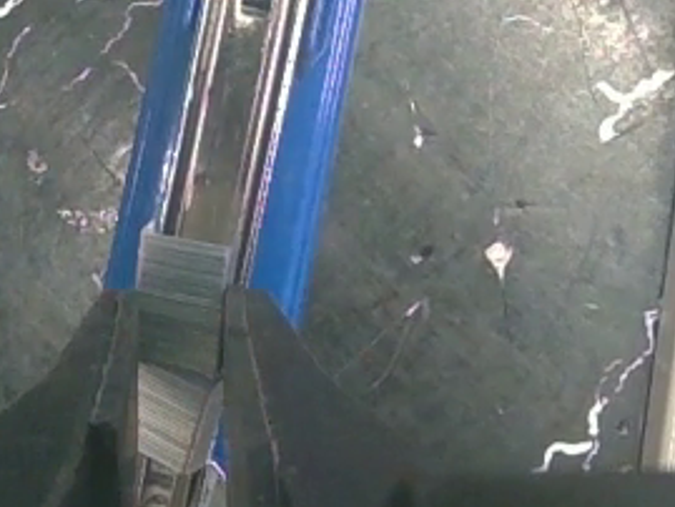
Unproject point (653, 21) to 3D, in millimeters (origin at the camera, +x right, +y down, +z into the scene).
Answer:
(53, -40, 189)

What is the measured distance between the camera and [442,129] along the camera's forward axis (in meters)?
0.193

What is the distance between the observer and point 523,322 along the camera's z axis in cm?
20.0

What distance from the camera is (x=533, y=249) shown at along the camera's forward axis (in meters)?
0.197

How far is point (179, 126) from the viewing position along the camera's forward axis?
165 millimetres

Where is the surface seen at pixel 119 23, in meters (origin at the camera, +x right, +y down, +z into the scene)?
(-0.039, -0.041, 0.188)

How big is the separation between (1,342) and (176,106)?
0.065 metres

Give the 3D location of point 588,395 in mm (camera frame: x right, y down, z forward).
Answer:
(43, 24, 203)

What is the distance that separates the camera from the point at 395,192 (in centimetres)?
19.5

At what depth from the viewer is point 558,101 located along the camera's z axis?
0.629 feet

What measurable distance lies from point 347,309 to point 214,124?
51mm

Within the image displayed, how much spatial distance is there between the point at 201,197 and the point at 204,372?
0.086 ft

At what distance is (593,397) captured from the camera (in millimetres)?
204

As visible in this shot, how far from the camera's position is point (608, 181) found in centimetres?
19.5

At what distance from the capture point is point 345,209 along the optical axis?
196 millimetres
